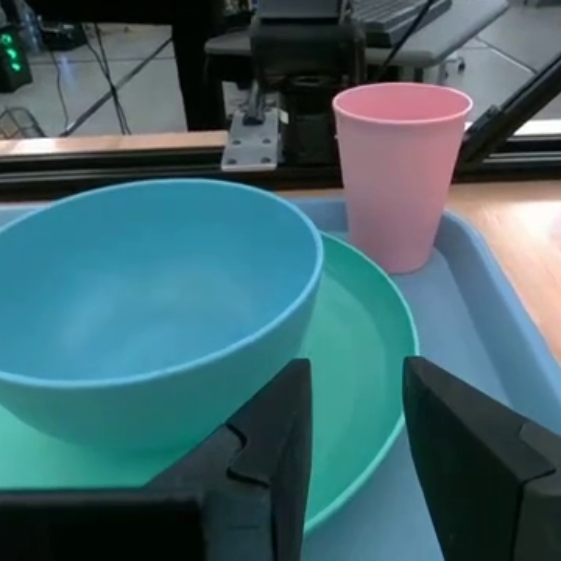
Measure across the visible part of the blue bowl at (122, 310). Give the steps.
True size ≈ 14.3 cm
Edge pixels: (13, 410), (259, 190)
Apparent size = √((259 - 13)² + (410 - 190)²) = 330 px
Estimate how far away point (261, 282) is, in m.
0.254
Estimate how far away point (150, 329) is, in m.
0.269
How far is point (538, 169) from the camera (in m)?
0.455
